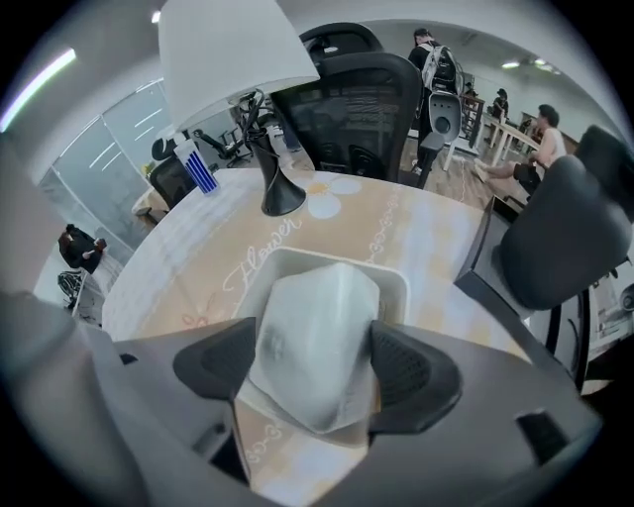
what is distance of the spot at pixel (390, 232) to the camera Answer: 21.4 cm.
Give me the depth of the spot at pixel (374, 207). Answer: 25.1 cm.
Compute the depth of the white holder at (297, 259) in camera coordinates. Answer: 14.7 cm.
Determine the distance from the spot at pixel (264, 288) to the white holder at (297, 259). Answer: 4.3 cm.
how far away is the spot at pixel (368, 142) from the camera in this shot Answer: 38.6 cm.
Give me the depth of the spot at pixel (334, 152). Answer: 49.6 cm.
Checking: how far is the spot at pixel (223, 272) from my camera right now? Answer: 23.1 cm.
